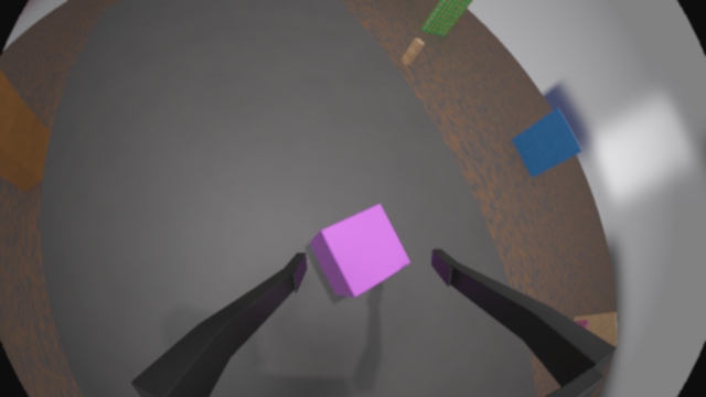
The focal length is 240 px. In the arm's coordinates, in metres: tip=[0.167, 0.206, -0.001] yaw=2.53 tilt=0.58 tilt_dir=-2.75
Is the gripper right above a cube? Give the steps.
Cube: pixel (359, 251)
Going straight down, the gripper lands at: (356, 263)
Offset right in the picture ≈ 0.003 m
Offset up in the picture ≈ 0.008 m
Picture right, in the arm's axes = (cos(yaw), sin(yaw)) = (cos(2.53), sin(2.53)) = (-0.819, 0.574)
Picture up, in the arm's axes = (-sin(yaw), cos(yaw)) = (-0.574, -0.819)
Move = offset right · picture right + offset up · picture up = 0.003 · (-0.819, 0.574) + 0.008 · (-0.574, -0.819) = (-0.007, -0.005) m
New position = tip + move = (0.167, 0.206) + (-0.007, -0.005) = (0.160, 0.201) m
Length of the move = √((-0.007)² + (-0.005)²) = 0.009 m
Lined up (within 0.02 m)? 0.009 < 0.02, so yes
